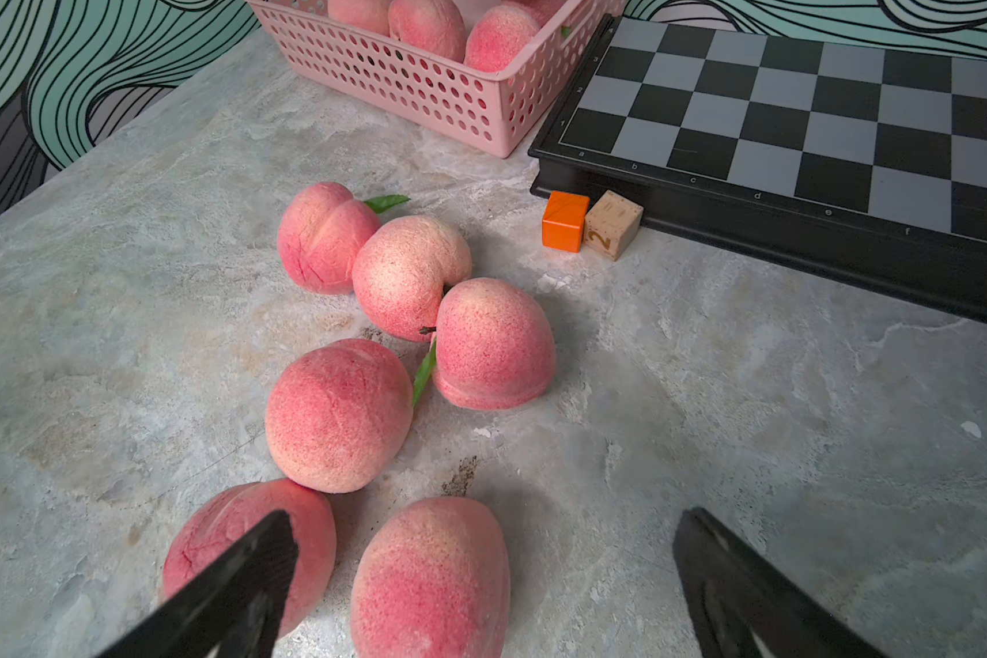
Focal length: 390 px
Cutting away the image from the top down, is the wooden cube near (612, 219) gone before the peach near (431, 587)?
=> Yes.
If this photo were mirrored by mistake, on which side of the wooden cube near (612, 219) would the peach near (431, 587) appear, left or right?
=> Right.
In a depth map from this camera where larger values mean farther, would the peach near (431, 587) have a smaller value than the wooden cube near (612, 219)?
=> Yes.
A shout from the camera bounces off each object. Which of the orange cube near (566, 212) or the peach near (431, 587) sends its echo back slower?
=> The orange cube.
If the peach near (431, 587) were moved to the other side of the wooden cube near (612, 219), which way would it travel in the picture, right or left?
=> Right.
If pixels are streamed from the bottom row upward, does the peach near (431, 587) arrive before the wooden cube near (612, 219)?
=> Yes.
